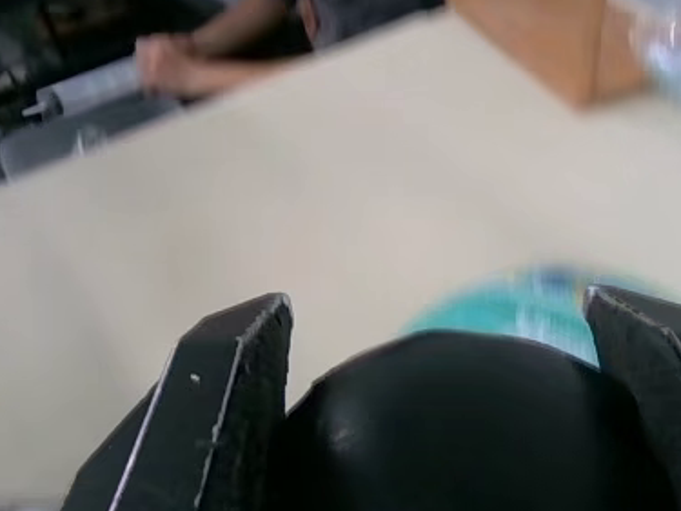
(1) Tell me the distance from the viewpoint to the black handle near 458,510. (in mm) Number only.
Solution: 68
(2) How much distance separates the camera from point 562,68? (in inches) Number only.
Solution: 28.2
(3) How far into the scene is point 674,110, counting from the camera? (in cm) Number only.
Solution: 67.3
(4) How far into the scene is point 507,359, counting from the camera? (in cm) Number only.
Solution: 8.2
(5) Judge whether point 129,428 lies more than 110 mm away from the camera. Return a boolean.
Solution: False
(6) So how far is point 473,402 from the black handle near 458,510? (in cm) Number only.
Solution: 1.2
